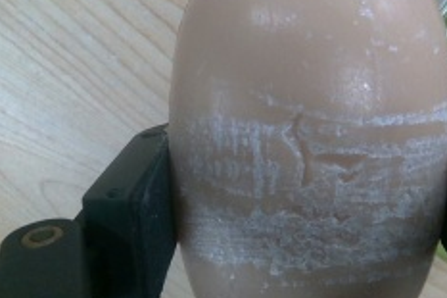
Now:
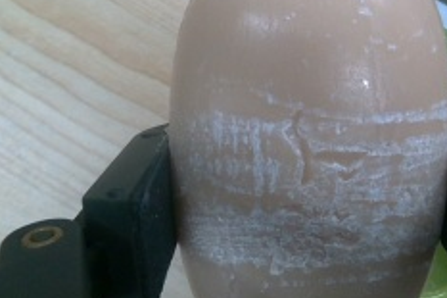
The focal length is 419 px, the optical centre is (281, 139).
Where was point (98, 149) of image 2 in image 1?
hidden
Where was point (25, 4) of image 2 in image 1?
out of view
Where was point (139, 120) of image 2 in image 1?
hidden
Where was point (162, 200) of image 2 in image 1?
on the gripper
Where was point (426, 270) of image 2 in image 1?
on the gripper
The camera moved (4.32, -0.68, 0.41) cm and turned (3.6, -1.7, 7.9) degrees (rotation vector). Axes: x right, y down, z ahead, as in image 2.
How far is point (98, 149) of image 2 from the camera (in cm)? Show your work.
Match in image 1: hidden, so can't triangulate
Depth ~ 17.0 cm
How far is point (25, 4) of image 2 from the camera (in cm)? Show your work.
Match in image 1: out of view, so can't triangulate
Depth ~ 15.7 cm
